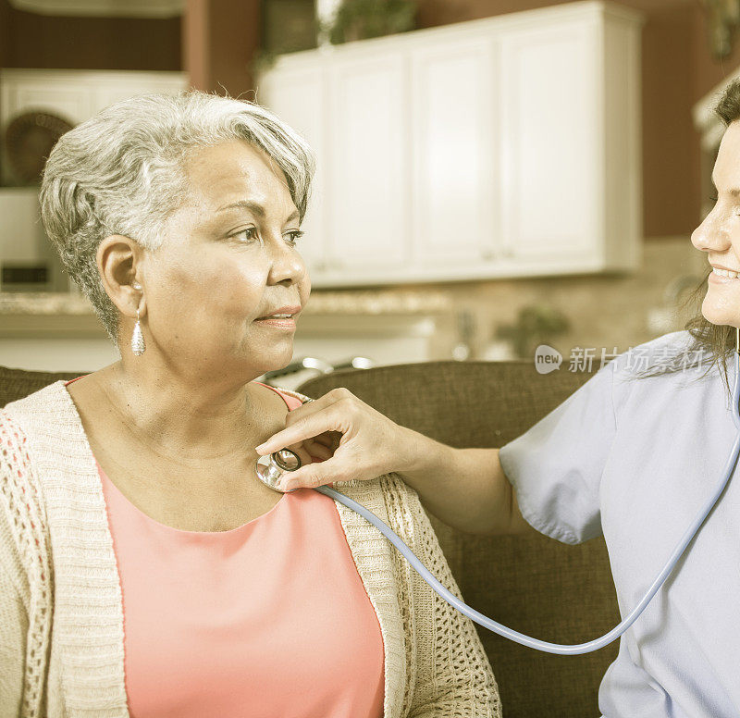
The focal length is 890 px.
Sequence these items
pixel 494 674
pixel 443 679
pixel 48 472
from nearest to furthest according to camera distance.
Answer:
pixel 48 472, pixel 443 679, pixel 494 674

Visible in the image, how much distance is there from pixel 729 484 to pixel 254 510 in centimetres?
54

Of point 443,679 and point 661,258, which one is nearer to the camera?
point 443,679

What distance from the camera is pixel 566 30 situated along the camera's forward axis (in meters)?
4.62

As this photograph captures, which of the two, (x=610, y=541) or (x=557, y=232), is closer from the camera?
(x=610, y=541)

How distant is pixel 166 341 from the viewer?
102 centimetres

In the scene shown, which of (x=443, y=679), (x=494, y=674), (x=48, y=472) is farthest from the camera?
(x=494, y=674)

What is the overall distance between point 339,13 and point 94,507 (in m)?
4.67

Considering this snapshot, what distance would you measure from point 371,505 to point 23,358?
1.74 m

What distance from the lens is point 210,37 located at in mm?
5156

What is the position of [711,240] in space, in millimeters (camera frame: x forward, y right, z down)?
(975, 373, -130)

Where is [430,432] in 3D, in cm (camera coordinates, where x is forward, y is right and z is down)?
(139, 9, 11)

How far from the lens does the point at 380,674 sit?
104 cm

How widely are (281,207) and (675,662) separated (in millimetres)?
680

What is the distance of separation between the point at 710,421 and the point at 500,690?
1.86 feet

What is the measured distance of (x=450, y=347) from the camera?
5.31m

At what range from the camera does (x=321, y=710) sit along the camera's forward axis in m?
1.01

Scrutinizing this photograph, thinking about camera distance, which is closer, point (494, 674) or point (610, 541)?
point (610, 541)

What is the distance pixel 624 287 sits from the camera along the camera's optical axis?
16.0 feet

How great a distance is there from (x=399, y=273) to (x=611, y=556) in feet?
13.6

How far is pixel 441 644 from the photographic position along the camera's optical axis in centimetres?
115

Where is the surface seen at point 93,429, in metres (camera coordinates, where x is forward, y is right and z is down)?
(1.05, -0.32, 0.08)

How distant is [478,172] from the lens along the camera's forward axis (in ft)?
16.1
